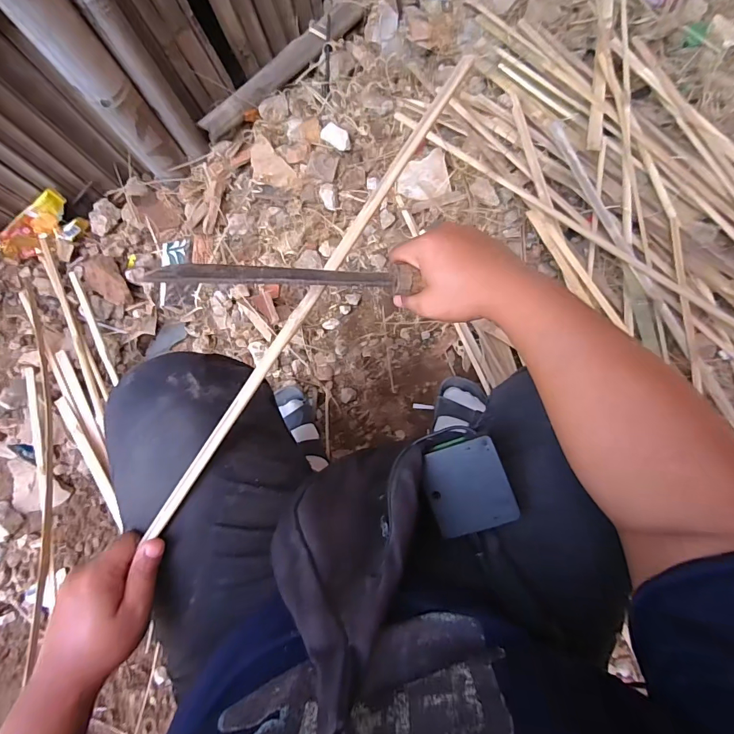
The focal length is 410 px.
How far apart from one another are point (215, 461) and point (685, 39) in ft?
3.837

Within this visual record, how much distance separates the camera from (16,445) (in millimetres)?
761

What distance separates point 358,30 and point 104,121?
55.2cm

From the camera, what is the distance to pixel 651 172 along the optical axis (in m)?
0.766

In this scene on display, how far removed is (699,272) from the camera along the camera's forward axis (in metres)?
0.740

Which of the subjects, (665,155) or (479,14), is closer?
(665,155)

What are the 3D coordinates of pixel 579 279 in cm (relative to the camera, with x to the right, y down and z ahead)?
(39.5, -16.2, 75.5)

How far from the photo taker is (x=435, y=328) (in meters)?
0.821

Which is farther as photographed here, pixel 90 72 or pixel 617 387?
pixel 90 72

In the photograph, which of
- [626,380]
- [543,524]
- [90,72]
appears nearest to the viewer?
[626,380]

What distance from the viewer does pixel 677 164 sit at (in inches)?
29.53

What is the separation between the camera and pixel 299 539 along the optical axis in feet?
1.109

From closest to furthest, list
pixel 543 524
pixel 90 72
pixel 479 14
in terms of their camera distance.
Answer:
pixel 543 524 < pixel 90 72 < pixel 479 14

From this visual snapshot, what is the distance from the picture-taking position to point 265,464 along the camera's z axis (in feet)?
1.365

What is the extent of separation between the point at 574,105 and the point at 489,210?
0.251m

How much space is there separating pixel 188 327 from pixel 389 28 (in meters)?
0.769

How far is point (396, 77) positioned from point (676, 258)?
0.670 metres

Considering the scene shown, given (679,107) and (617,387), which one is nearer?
(617,387)

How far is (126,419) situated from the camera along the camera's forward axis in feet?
1.308

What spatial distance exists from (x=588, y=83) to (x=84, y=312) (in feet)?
3.530

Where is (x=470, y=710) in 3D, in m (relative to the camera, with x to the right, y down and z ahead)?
(0.061, 0.203, 0.241)

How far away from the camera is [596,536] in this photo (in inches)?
12.98

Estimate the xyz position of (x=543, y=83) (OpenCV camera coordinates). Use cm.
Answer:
(35.6, -57.1, 81.8)
